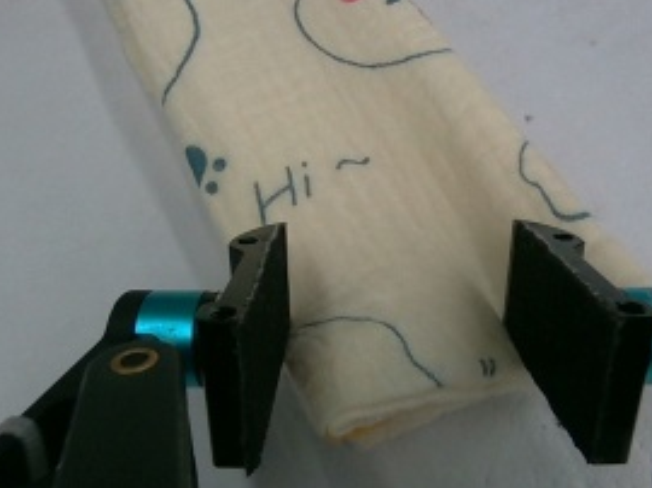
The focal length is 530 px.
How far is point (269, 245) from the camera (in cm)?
8.7
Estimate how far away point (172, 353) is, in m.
0.067
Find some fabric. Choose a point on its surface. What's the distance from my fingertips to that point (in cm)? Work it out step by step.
Where the fingertips would meet: pixel (386, 276), depth: about 11.2 cm
Fabric: pixel (351, 141), depth: about 12.7 cm
Forward = object depth - fingertip depth = 12.7 - 11.2 = 1.5 cm
Right of the fingertips: about -0.7 cm
Down from the fingertips: about -3.2 cm
Straight-line distance = sqrt(forward^2 + right^2 + down^2) = sqrt(1.5^2 + (-0.7)^2 + (-3.2)^2) = 3.6 cm
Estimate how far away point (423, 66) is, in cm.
13.2
